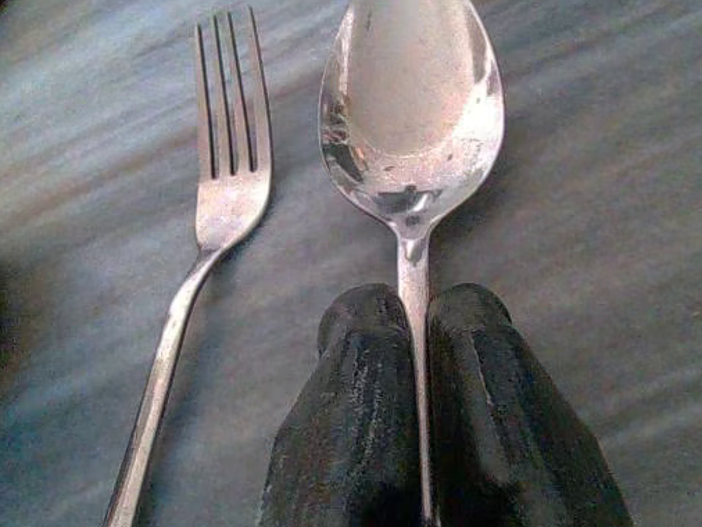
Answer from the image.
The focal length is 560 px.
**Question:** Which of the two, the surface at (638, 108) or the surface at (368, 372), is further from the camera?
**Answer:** The surface at (638, 108)

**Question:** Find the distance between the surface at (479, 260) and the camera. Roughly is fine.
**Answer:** 11cm

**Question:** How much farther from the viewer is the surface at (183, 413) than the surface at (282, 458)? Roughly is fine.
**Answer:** 5cm

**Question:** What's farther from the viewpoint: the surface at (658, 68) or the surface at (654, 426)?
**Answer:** The surface at (658, 68)

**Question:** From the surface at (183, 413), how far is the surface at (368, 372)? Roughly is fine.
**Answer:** 6cm

